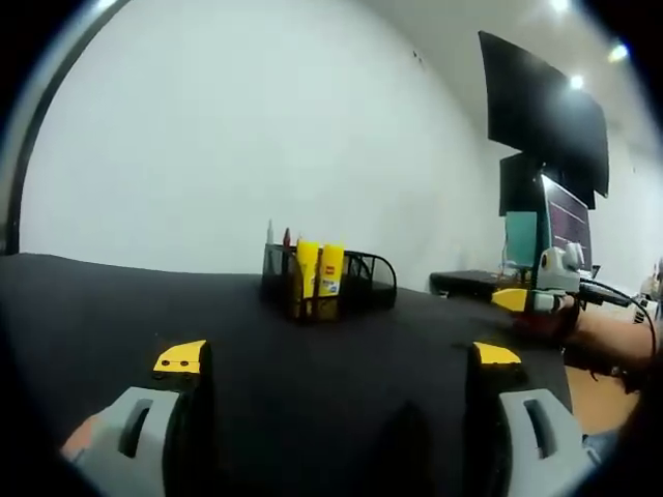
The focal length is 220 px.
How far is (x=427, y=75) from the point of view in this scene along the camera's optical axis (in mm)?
1107

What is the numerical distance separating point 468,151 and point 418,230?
1.055 m

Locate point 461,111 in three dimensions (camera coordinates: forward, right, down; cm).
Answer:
(138.7, 107.9, -118.2)

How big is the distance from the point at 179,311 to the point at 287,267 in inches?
6.85

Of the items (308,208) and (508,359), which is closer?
(508,359)

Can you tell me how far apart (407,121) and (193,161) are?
100.7 centimetres

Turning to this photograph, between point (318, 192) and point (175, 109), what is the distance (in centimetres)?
52.5

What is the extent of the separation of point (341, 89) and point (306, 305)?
82.3cm

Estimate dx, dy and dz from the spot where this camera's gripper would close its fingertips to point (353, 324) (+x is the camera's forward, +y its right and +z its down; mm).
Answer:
(183, 28, 61)

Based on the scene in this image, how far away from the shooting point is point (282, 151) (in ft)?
1.978

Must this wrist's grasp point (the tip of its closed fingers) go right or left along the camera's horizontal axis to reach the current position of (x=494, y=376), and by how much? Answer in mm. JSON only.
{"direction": "right", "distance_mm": 74}

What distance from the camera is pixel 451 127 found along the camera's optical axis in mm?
1256

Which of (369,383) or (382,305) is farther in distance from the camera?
(382,305)

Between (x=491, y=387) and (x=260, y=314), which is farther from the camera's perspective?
(x=260, y=314)

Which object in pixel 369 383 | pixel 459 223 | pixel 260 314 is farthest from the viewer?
pixel 459 223

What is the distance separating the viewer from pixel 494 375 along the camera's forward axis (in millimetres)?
67

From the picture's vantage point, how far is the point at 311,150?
666 mm

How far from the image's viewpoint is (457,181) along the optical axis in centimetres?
131.7

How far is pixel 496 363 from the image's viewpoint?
75 millimetres

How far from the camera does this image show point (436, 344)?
0.813ft

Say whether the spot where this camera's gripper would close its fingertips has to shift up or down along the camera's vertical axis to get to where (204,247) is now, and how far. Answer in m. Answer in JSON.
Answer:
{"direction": "up", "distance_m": 0.052}

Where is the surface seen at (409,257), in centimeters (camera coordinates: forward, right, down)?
(104.6, 36.4, 4.4)

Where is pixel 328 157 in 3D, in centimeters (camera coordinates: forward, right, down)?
(71.0, -2.6, -31.1)

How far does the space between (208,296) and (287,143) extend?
19.67 inches

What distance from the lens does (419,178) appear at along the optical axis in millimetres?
1042

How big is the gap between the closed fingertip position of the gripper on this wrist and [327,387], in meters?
0.067

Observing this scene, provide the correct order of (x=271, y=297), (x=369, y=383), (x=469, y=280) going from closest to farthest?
(x=369, y=383) → (x=271, y=297) → (x=469, y=280)
